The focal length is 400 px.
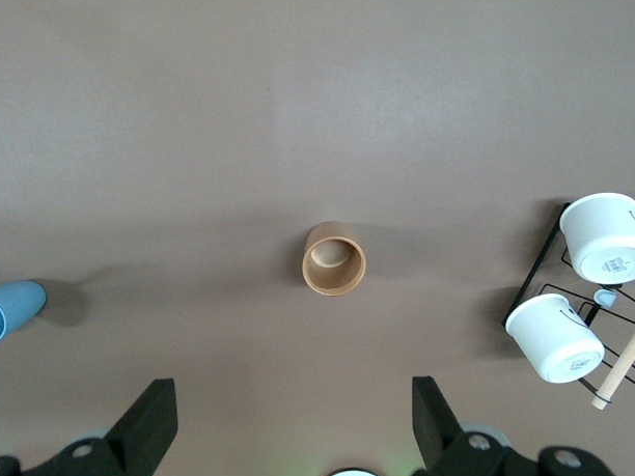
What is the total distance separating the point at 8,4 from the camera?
57.0cm

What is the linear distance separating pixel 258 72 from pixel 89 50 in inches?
9.77

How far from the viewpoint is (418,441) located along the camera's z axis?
141 mm

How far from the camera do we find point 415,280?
0.646m

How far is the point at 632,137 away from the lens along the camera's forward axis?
0.593m

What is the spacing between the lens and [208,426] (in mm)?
707

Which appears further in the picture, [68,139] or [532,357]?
[68,139]

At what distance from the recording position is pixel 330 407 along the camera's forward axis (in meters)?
0.695

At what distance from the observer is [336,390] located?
688 mm

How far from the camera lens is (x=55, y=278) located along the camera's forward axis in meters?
0.654

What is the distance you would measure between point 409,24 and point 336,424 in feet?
2.148

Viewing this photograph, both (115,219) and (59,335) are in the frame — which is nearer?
(115,219)

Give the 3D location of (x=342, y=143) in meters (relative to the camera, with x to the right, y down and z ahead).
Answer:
(0.038, -0.142, 0.603)

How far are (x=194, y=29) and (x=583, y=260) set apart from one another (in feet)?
2.008

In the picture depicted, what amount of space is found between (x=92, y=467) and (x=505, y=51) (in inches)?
26.07

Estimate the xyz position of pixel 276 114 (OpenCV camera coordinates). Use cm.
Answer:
(-6.1, -18.4, 59.6)
